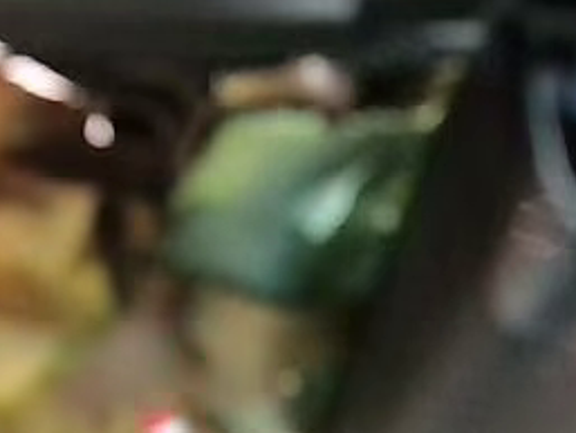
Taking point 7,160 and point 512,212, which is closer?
point 512,212

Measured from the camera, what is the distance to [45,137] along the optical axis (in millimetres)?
91

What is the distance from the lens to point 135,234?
3.49 inches

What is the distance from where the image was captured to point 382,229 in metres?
0.079

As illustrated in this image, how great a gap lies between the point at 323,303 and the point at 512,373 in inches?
1.23

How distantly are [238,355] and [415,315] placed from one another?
30 millimetres

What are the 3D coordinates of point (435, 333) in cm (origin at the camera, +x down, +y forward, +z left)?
(1.0, 5.9, -1.3)

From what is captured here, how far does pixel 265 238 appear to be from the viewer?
81 mm

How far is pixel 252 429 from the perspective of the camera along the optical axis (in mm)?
84

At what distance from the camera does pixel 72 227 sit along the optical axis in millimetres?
87

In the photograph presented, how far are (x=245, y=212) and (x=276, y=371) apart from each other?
2.0cm

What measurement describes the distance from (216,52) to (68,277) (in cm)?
3.9

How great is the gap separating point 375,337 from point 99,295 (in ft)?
0.121

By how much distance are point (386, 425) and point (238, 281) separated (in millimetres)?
27

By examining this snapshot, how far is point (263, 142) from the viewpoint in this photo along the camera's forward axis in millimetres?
77

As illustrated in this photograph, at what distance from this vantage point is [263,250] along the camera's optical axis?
82mm

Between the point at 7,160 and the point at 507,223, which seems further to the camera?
the point at 7,160

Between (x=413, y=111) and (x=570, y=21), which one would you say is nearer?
(x=570, y=21)

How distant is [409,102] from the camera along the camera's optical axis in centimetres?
7.7

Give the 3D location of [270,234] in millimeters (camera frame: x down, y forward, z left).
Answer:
(2, 81, 2)

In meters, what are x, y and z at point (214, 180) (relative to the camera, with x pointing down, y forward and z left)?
(-0.004, 0.080, 0.008)
